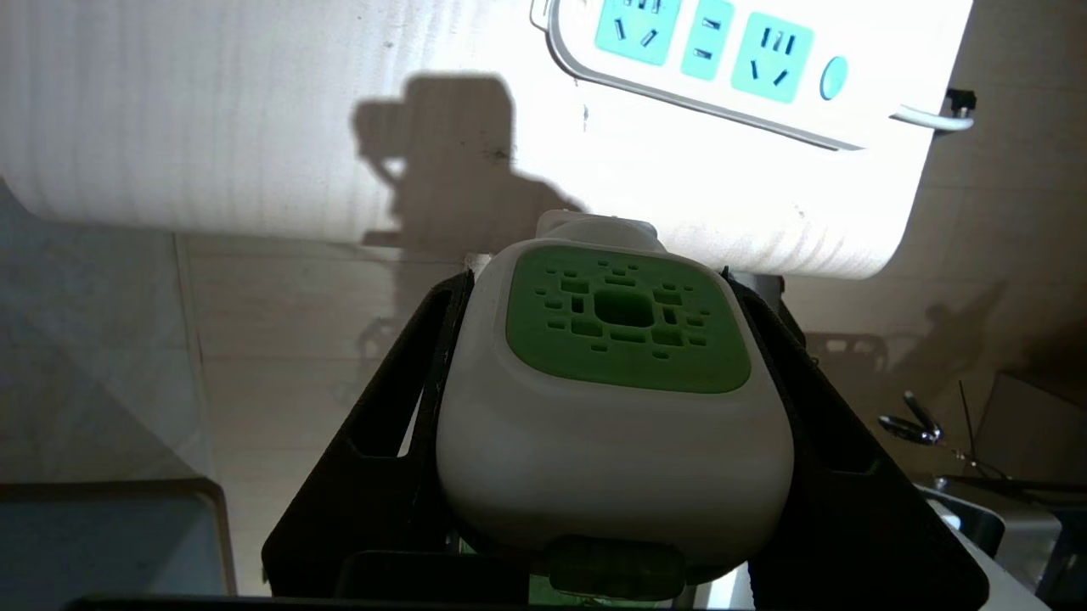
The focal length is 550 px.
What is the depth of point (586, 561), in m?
0.07
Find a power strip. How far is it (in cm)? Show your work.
Pixel: (779, 64)
Endpoints: (573, 75), (901, 75)
Apparent size = 901 − 573 = 328 px
True size ≈ 15.7 cm
Distance = focal length × true size / apparent size = 550 × 15.7 / 328 = 26.3 cm
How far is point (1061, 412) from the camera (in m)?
1.18
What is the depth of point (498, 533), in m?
0.07
